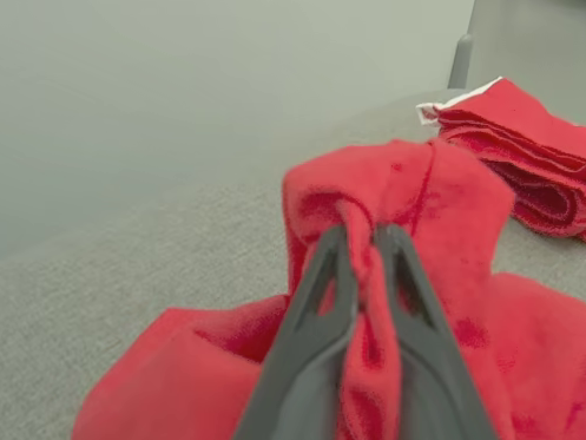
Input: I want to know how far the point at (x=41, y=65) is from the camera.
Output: 56.8 cm or so.
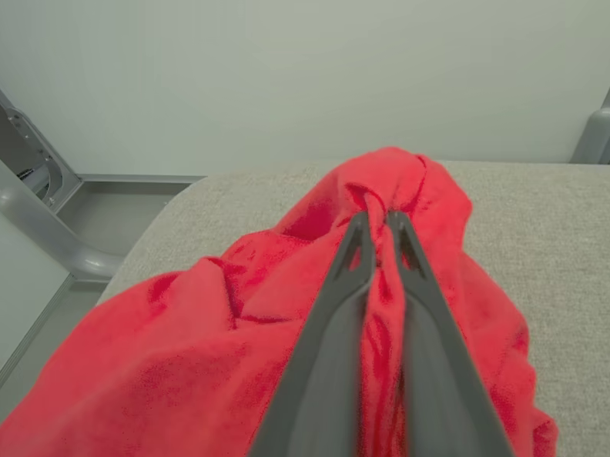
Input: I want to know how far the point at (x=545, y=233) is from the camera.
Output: 21.6 cm or so.
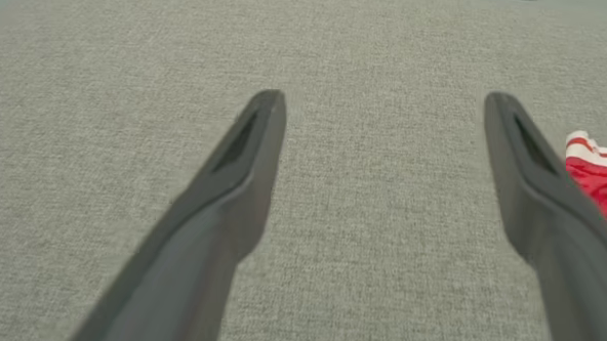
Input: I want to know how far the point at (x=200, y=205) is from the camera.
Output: 8.1 cm or so.
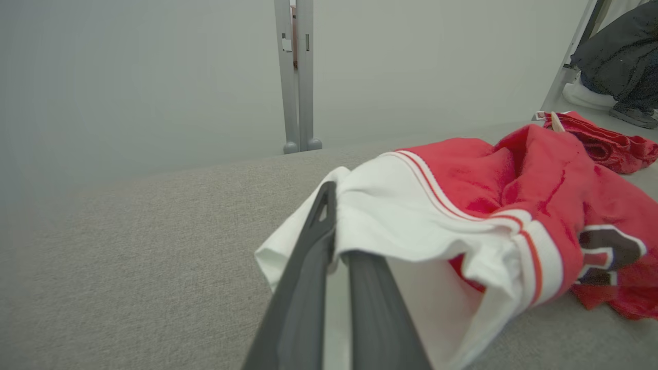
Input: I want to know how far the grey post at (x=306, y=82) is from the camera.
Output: 61.6 cm or so.
